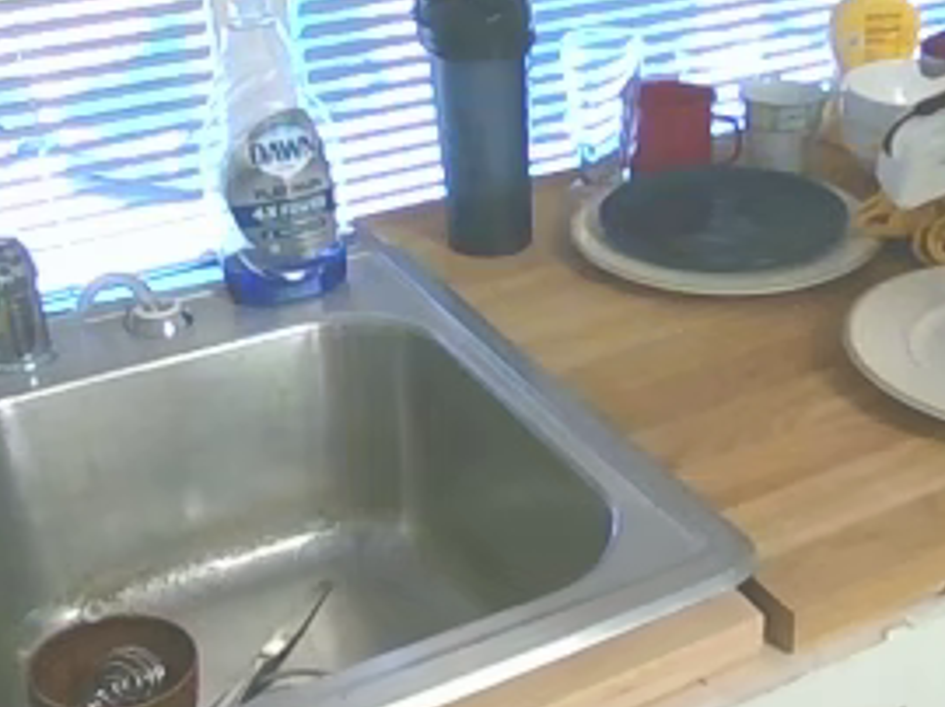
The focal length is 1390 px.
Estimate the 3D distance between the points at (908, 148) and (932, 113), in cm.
2.9
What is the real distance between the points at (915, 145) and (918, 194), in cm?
5.3
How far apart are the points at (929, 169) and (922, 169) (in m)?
0.007
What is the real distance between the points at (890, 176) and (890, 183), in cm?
0.6
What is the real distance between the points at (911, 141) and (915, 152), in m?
0.008
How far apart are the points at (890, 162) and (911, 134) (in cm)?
3.2
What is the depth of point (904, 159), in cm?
94.2
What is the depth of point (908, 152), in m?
0.937
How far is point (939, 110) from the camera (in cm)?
92.2
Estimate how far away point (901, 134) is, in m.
0.930
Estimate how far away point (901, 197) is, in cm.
96.9
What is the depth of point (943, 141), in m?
0.930
